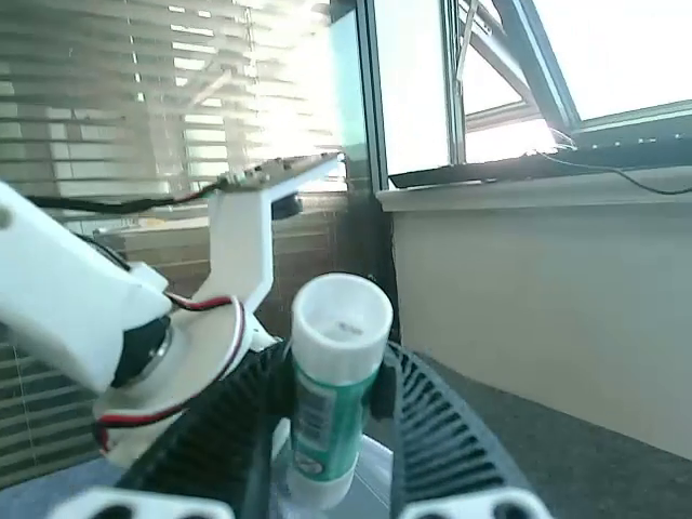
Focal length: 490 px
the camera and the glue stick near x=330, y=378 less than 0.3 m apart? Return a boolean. True
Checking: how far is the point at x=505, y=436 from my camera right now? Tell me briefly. Relative to the camera, the point at x=505, y=436 sits at a depth of 0.529 m.
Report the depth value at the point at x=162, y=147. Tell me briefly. The range from the camera to the point at x=162, y=147 is 0.631 m.
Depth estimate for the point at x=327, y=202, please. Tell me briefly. In this image, the depth of the point at x=327, y=202 is roughly 0.757 m.
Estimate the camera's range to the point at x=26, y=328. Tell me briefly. The camera sees the point at x=26, y=328 at a depth of 0.117 m.
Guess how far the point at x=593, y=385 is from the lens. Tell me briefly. In this image, the depth of the point at x=593, y=385 is roughly 0.541 m.
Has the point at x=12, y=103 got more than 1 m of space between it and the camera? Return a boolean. False
